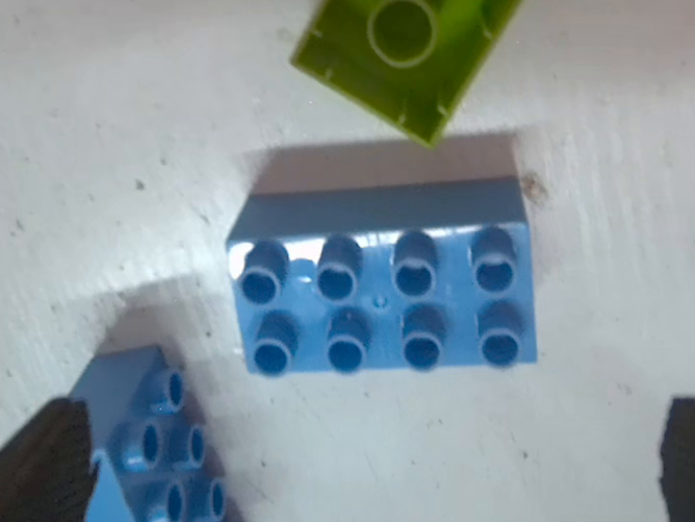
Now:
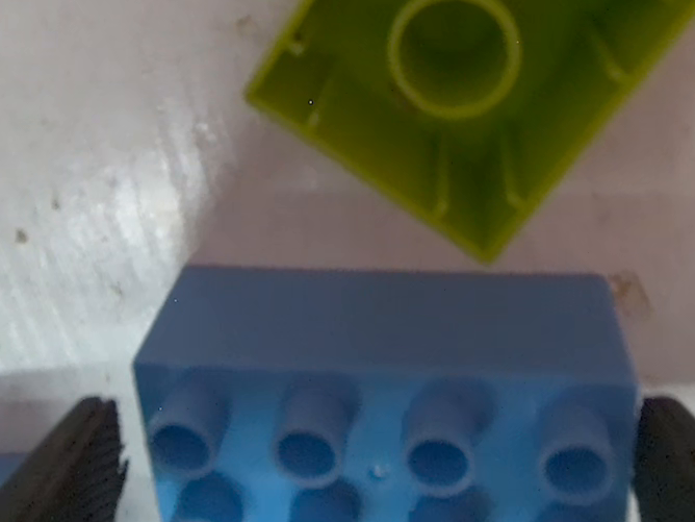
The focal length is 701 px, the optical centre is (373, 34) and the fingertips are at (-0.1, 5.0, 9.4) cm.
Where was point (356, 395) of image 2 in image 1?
[361, 252]
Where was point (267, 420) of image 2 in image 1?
[310, 269]
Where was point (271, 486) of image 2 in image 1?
[313, 317]
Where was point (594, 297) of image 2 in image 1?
[509, 187]
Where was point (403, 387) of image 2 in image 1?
[389, 241]
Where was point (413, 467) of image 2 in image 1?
[399, 285]
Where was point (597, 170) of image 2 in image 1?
[506, 108]
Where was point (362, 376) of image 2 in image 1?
[365, 239]
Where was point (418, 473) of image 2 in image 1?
[403, 289]
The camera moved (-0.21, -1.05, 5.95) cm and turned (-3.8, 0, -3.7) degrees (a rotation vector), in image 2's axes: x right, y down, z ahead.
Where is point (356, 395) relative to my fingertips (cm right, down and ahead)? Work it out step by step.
In image 1: (361, 252)
Lens distortion: small
Without the rotation = (361, 252) rotated by (3.8, 0, 3.7) degrees = (349, 201)
Shift in y = 201 − 395 = -194 px
Pixels from centre = 201 − 34 = 167 px
Depth = (focal length × move down − pixels from centre × move ahead) ÷ shift = (701 × (-1.05) − 167 × 5.95) ÷ (-194) = (-736.05 − 993.65) ÷ (-194) = -1729.7 ÷ (-194) = 8.9 cm
Right of the camera ≈ -0.2 cm
Down from the camera ≈ 4.3 cm
Offset = (right, down, depth) − fingertips = (-0.2, 4.3, 8.9) − (-0.1, 5.0, 9.4) = (-0.1, -0.7, -0.5) cm
Between the fingers? yes
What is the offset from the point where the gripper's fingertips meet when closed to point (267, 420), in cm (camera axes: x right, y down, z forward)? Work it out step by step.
In image 1: (310, 269)
Lens distortion: small
Without the rotation = (310, 269) rotated by (3.8, 0, 3.7) degrees = (298, 214)
Shift in y = 214 − 420 = -206 px
Pixels from centre = 214 − 34 = 180 px
Depth = (focal length × move down − pixels from centre × move ahead) ÷ shift = (701 × (-1.05) − 180 × 5.95) ÷ (-206) = (-736.05 − 1071) ÷ (-206) = -1807.05 ÷ (-206) = 8.8 cm
Right of the camera ≈ -1.3 cm
Down from the camera ≈ 4.5 cm
Offset = (right, down, depth) − fingertips = (-1.3, 4.5, 8.8) − (-0.1, 5.0, 9.4) = (-1.2, -0.5, -0.6) cm
Between the fingers? yes
